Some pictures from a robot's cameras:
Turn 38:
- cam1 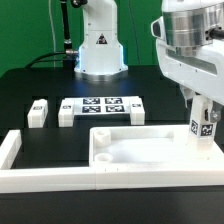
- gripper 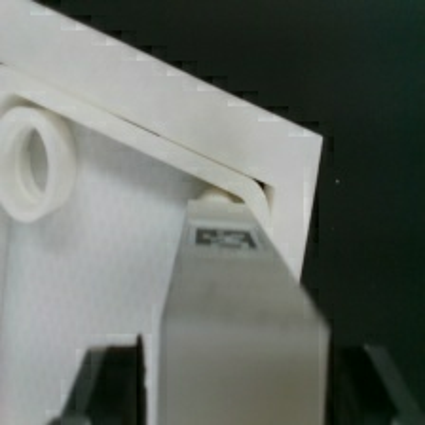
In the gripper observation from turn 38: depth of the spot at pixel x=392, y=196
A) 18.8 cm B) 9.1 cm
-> A
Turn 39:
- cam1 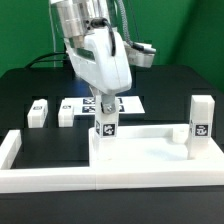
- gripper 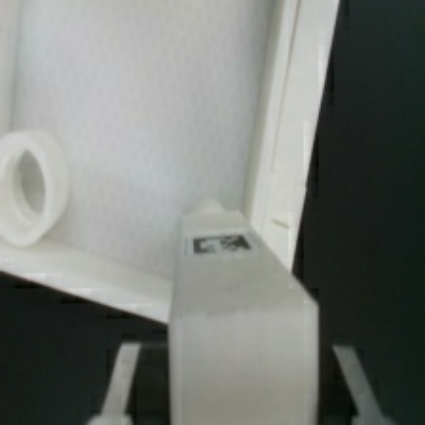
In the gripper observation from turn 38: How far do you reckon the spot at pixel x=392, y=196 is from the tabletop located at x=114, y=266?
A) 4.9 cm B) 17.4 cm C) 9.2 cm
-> B
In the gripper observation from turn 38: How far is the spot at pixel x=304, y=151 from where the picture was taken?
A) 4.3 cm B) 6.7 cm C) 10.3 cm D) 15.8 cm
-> D
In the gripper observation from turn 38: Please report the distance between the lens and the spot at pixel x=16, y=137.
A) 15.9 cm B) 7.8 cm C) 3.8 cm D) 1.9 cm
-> A
